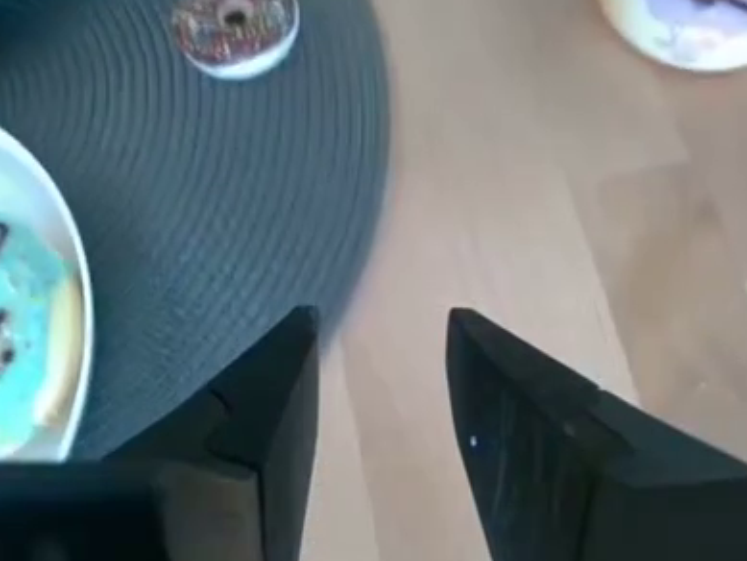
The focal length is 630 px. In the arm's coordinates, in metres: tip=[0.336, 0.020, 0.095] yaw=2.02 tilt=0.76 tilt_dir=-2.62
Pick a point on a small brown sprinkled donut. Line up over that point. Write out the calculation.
Small brown sprinkled donut: at (231, 16)
Where the gripper would land: (384, 422)
Offset right in the picture ≈ -0.055 m
Offset up in the picture ≈ 0.152 m
Picture right, in the arm's axes = (cos(yaw), sin(yaw)) = (cos(2.02), sin(2.02)) = (-0.434, 0.901)
Picture up, in the arm's axes = (-sin(yaw), cos(yaw)) = (-0.901, -0.434)
Move = offset right × picture right + offset up × picture up = -0.055 × (-0.434, 0.901) + 0.152 × (-0.901, -0.434) = (-0.113, -0.116) m
New position = tip + move = (0.336, 0.020) + (-0.113, -0.116) = (0.223, -0.096) m
Distance to move = √((-0.113)² + (-0.116)²) = 0.162 m
Already lined up (within 0.02 m)? 0.162 ≥ 0.02, so no
